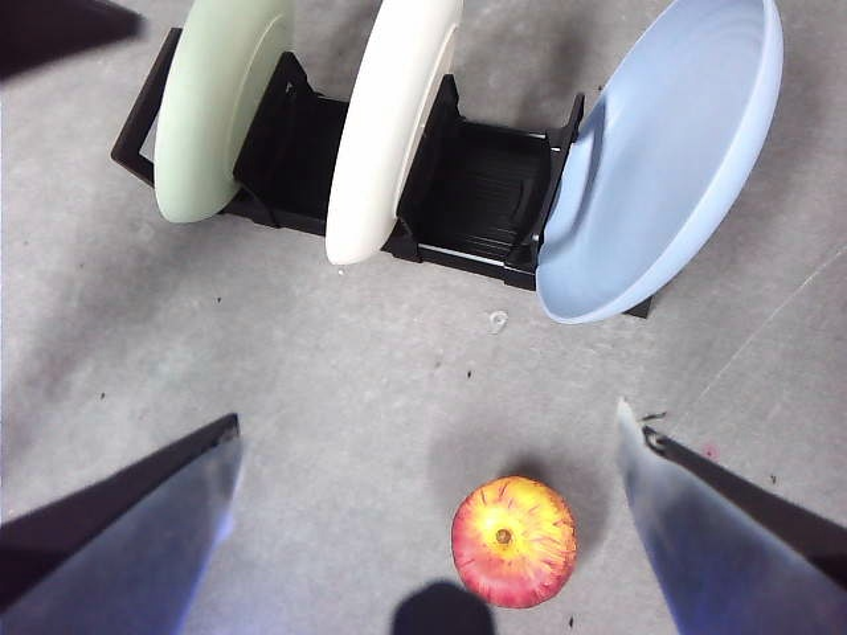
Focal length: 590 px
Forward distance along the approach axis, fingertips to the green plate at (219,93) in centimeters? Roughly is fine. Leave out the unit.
26
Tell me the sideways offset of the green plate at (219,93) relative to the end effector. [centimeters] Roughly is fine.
12 to the left
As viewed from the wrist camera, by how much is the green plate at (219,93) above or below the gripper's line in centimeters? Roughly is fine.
7 up
